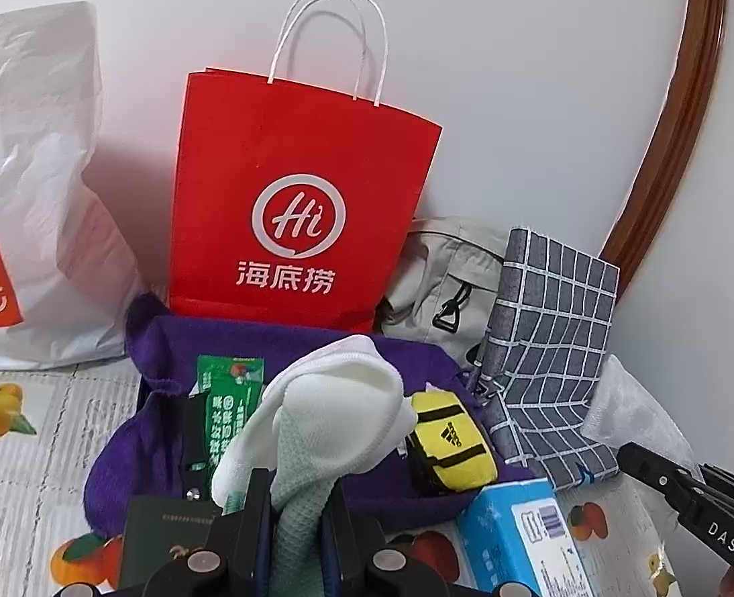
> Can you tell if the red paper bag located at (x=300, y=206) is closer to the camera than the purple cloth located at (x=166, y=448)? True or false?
false
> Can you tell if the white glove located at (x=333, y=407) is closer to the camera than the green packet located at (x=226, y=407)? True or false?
true
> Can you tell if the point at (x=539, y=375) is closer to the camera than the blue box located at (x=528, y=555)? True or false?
false
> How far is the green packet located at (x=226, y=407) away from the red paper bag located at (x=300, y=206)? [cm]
18.7 cm
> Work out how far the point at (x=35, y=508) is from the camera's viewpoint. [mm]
199 mm
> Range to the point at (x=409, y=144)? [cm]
36.3 cm
